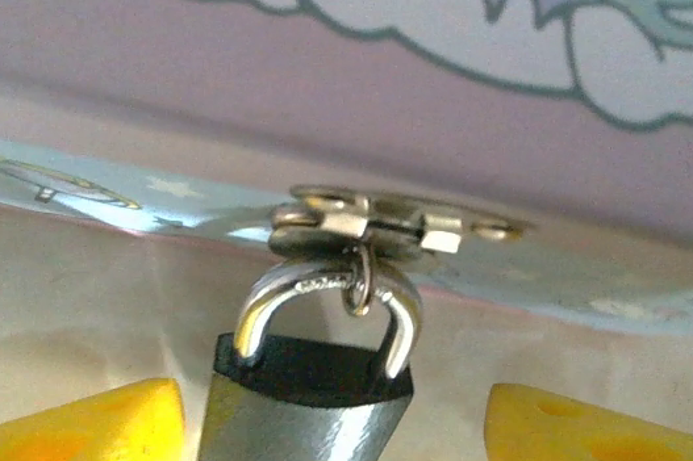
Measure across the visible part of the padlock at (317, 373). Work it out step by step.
True span ≈ 3.2 cm
Opposite edges: (216, 356), (411, 390)
Apparent span = sqrt((411 - 216)^2 + (390 - 356)^2) = 198 px
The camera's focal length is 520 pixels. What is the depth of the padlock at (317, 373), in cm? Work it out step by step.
Depth = focal length * true span / apparent span = 520 * 3.2 / 198 = 8.4 cm
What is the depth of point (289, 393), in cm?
7.8
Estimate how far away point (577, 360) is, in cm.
11.6
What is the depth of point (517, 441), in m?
0.080
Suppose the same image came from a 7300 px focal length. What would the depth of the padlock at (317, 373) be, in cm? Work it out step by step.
Depth = focal length * true span / apparent span = 7300 * 3.2 / 198 = 118.0 cm
